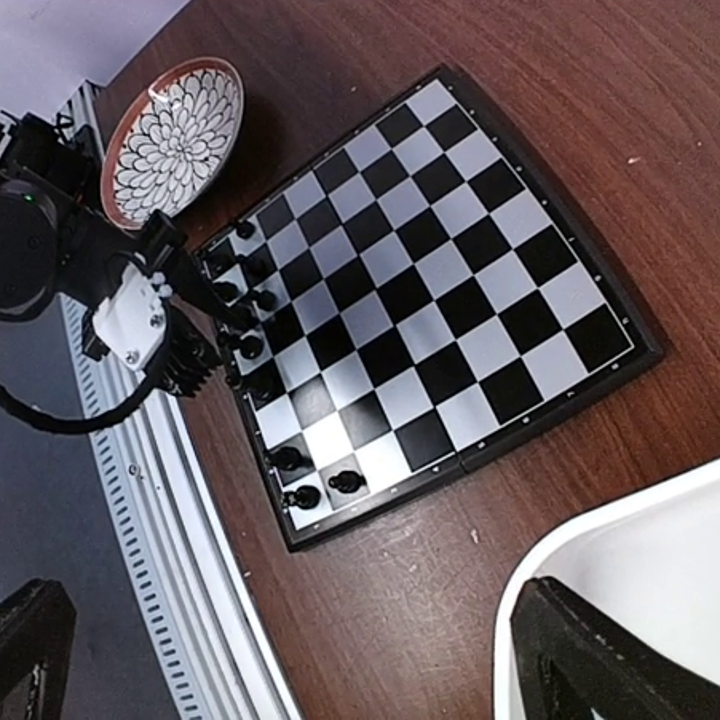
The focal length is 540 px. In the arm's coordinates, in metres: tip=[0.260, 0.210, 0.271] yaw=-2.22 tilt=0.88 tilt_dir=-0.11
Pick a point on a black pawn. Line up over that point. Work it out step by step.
Black pawn: at (345, 481)
Spot straight below the gripper: (514, 528)
Offset right in the image: about -0.107 m
Offset up in the image: about 0.038 m
Image right, in the arm's axes = (cos(yaw), sin(yaw)) = (cos(-2.22), sin(-2.22)) = (-0.605, -0.797)
Image up, in the arm's axes = (-sin(yaw), cos(yaw)) = (0.797, -0.605)
Move = offset right * image right + offset up * image up = -0.107 * (-0.605, -0.797) + 0.038 * (0.797, -0.605) = (0.095, 0.062) m
Target = tip + move = (0.260, 0.210) + (0.095, 0.062) = (0.355, 0.272) m
Length of the move = sqrt(0.095^2 + 0.062^2) = 0.113 m
Lined up before the move (within 0.02 m)? 0.113 >= 0.02, so no
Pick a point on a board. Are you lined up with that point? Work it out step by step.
Board: at (452, 316)
Spot straight below the gripper: (514, 528)
Offset right in the image: about -0.025 m
Offset up in the image: about 0.138 m
Image right, in the arm's axes = (cos(yaw), sin(yaw)) = (cos(-2.22), sin(-2.22)) = (-0.605, -0.797)
Image up, in the arm's axes = (-sin(yaw), cos(yaw)) = (0.797, -0.605)
Move = offset right * image right + offset up * image up = -0.025 * (-0.605, -0.797) + 0.138 * (0.797, -0.605) = (0.125, -0.064) m
Target = tip + move = (0.260, 0.210) + (0.125, -0.064) = (0.385, 0.146) m
Length of the move = sqrt(0.125^2 + (-0.064)^2) = 0.140 m
Lined up (within 0.02 m)? 0.140 >= 0.02, so no
